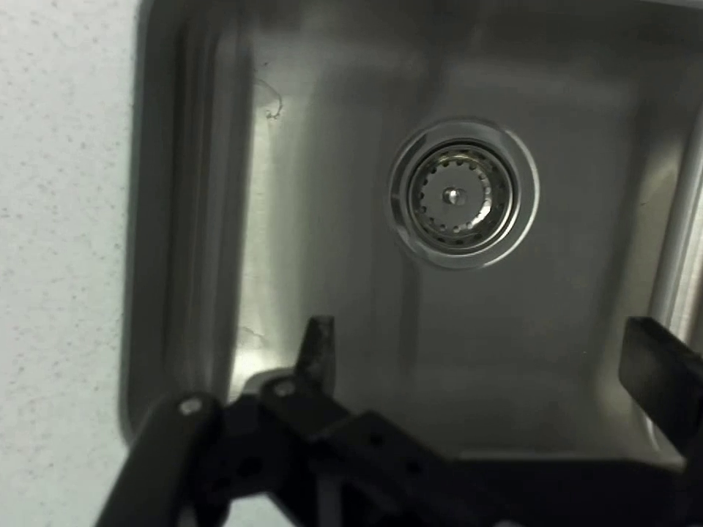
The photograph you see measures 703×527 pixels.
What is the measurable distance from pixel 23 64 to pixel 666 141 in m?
0.407

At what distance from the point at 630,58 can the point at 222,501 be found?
390mm

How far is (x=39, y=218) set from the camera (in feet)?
0.837

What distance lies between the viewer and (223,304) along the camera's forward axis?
1.343 feet

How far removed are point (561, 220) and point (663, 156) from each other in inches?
3.41

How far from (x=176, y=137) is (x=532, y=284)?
286mm

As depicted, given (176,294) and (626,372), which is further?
(176,294)

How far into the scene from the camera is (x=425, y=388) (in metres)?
0.434

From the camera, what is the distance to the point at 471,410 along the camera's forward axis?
0.435 meters

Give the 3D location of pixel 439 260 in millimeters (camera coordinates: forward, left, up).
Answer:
(425, -70, 3)

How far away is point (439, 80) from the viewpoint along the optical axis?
387 millimetres

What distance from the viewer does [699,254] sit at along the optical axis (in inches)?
15.37

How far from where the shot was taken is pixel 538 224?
0.418m

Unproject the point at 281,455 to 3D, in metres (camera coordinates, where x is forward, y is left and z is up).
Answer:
(0.116, 0.015, -0.041)

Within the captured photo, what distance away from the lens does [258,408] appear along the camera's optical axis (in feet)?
0.374

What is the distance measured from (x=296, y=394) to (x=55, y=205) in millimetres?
196

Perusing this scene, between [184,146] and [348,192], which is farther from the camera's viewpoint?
[348,192]

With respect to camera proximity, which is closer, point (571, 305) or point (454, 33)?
point (454, 33)

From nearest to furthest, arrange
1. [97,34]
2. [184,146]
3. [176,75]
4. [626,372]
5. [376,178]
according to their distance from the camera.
[626,372] < [97,34] < [176,75] < [184,146] < [376,178]

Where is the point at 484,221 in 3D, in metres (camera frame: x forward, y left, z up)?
(0.427, -0.107, 0.034)

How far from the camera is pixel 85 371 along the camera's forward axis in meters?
0.268

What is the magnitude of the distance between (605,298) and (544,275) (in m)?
0.052

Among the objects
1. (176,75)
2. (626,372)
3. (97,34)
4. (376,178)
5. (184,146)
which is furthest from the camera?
(376,178)
